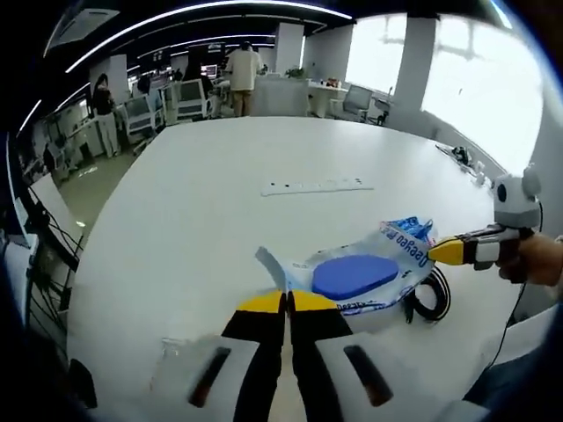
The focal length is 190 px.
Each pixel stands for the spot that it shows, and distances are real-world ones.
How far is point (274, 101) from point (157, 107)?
198.4cm

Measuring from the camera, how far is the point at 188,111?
196.1 cm

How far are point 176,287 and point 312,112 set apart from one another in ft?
13.05

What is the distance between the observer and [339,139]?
2.259 feet

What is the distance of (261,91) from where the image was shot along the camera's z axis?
1.26 metres

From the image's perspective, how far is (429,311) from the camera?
0.653 ft

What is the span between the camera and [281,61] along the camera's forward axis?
404.1 cm

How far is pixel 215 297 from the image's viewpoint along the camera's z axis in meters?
0.23

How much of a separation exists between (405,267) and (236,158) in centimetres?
48.0

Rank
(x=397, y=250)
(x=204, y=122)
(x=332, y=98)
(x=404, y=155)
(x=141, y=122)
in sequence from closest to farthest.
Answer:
1. (x=397, y=250)
2. (x=404, y=155)
3. (x=204, y=122)
4. (x=141, y=122)
5. (x=332, y=98)

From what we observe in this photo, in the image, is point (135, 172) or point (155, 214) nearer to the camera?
point (155, 214)

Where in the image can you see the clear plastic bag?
(405, 252)

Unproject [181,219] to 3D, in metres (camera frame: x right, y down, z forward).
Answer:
(-0.209, 0.021, 0.324)

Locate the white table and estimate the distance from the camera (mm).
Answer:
(221,193), 387 mm

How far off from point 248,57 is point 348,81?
8.560ft

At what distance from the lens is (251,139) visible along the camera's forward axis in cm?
60.9

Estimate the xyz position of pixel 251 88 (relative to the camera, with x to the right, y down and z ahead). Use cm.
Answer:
(-48.9, -161.8, 208.2)

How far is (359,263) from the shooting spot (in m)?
0.20

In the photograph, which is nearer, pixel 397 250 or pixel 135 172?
pixel 397 250
